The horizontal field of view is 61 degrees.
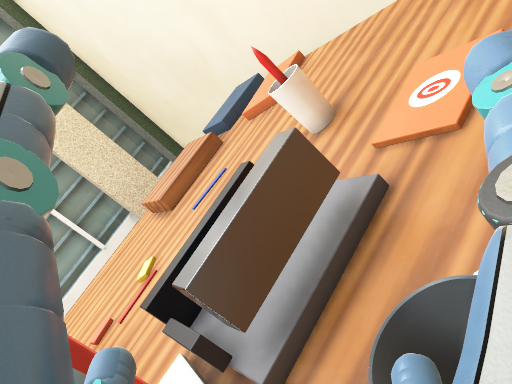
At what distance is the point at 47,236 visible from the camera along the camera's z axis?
2.39 inches

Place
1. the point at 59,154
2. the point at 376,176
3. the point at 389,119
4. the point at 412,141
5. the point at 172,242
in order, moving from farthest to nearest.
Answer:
the point at 59,154
the point at 172,242
the point at 389,119
the point at 412,141
the point at 376,176

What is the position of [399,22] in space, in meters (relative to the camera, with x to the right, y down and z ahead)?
(0.279, -0.330, 0.843)

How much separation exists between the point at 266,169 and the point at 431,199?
16.7cm

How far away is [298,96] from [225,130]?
2.134 ft

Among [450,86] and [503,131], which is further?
[450,86]

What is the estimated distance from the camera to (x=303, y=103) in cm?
74.3

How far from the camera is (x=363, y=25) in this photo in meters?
1.013

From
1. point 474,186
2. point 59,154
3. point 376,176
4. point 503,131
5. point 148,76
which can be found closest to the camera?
point 503,131

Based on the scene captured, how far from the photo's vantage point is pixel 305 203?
451 mm

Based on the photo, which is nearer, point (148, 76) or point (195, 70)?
point (195, 70)

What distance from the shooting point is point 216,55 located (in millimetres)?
1584

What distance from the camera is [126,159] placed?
2406 mm

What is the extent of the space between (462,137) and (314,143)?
32.1 centimetres

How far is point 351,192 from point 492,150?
17.48 inches

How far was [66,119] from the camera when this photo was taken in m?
2.272

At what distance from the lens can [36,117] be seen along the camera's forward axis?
74mm

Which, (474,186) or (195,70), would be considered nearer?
(474,186)

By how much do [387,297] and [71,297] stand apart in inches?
88.68

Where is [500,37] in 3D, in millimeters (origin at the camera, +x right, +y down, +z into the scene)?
(51, -32, 91)

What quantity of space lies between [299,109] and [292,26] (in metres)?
0.611

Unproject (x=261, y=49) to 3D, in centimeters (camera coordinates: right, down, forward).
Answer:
(1.8, -46.6, 141.8)

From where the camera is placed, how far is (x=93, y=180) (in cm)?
231.3
